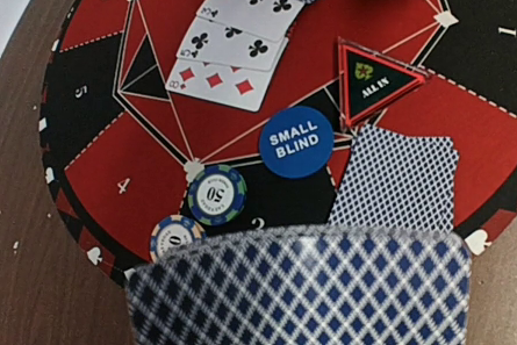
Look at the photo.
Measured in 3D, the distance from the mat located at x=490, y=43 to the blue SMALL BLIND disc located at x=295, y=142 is 15.0 cm.
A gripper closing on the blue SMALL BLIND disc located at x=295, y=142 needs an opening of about 4.8 cm.
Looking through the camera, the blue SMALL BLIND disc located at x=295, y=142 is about 24.6 cm away.
